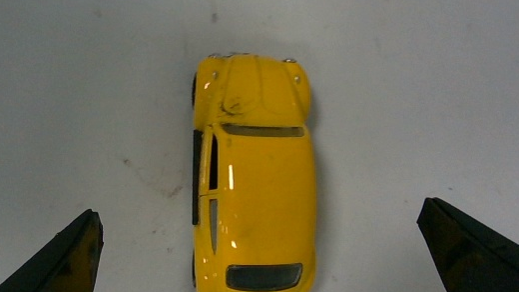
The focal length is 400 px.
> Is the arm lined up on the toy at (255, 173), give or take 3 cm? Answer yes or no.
yes
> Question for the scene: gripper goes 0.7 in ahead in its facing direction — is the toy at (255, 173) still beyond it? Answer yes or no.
yes
